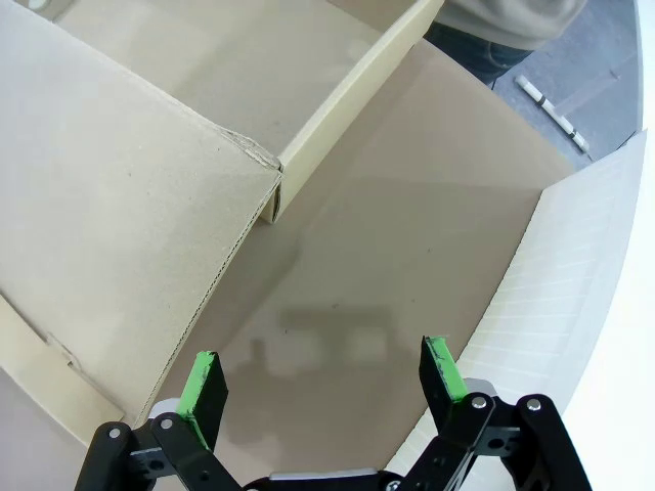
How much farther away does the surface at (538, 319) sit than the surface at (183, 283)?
30mm.
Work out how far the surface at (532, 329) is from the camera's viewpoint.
208mm.
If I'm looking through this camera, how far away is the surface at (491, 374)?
219mm.
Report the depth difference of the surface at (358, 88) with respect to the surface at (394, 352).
-74mm.
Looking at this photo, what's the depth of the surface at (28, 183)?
172mm.
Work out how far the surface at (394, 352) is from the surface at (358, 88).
184mm.
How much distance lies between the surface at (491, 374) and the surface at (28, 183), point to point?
322mm.
